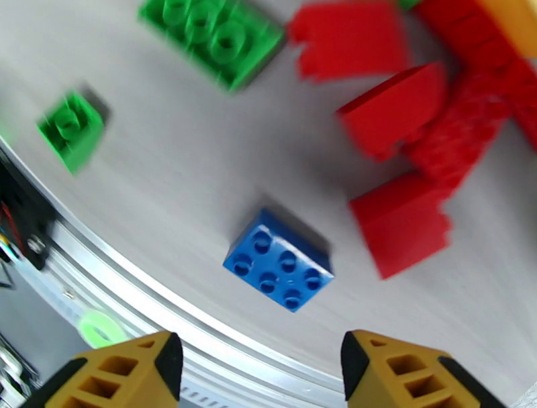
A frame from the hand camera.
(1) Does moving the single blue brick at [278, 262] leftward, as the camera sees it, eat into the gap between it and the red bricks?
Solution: No.
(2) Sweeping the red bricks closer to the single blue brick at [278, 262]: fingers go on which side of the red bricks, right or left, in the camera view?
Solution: Right.
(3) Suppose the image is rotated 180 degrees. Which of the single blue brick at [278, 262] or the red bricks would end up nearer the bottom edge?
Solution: The red bricks.
